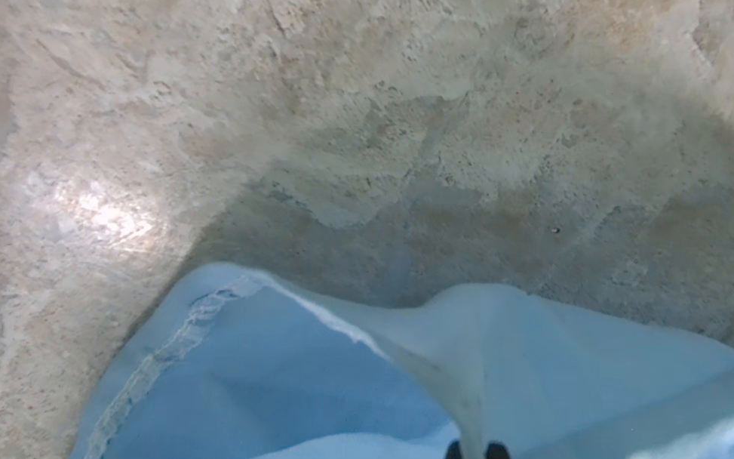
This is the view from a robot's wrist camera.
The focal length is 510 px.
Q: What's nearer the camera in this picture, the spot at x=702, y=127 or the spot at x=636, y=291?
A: spot at x=702, y=127
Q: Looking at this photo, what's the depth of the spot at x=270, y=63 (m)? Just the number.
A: 0.136
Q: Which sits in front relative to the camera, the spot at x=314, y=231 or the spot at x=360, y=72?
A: spot at x=360, y=72
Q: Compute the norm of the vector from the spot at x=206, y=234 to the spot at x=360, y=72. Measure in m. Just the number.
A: 0.063
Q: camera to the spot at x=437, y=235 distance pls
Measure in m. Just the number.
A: 0.166
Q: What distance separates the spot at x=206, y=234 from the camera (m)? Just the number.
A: 0.160
